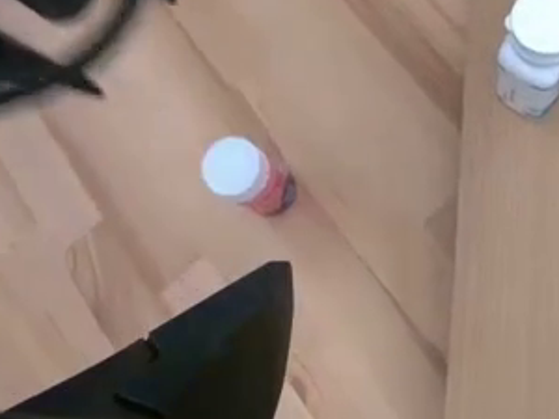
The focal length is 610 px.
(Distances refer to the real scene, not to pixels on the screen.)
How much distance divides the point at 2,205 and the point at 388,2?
13.77 inches

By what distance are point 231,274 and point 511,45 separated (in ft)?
0.841

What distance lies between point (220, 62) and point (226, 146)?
13.0cm

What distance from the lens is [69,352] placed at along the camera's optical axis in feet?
1.596

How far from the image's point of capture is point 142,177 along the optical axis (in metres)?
0.495

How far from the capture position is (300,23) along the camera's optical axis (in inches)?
18.70

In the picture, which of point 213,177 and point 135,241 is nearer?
point 213,177

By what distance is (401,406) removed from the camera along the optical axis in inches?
15.59

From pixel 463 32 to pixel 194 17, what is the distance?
220 millimetres

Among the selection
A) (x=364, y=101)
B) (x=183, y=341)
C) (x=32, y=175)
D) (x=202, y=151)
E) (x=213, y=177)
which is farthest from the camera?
(x=32, y=175)

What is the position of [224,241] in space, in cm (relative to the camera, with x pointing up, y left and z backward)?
(-2.3, 3.8, -46.2)

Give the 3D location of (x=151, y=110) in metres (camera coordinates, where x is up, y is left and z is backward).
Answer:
(0.079, 0.099, -0.504)

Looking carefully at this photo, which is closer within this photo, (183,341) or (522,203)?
(183,341)

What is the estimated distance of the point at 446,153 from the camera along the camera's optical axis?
16.38 inches

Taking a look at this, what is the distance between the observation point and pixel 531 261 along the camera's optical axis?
340 millimetres

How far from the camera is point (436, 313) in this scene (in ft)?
1.308

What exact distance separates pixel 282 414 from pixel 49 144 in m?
0.290

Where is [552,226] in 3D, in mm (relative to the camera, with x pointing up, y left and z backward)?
(-11, -163, -339)

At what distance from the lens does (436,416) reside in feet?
1.270

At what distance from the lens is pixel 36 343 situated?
1.633 ft

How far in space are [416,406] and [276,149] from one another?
8.23 inches

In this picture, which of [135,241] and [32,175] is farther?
[32,175]

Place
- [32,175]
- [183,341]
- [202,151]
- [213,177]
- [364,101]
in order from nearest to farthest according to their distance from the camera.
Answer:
[183,341]
[213,177]
[364,101]
[202,151]
[32,175]
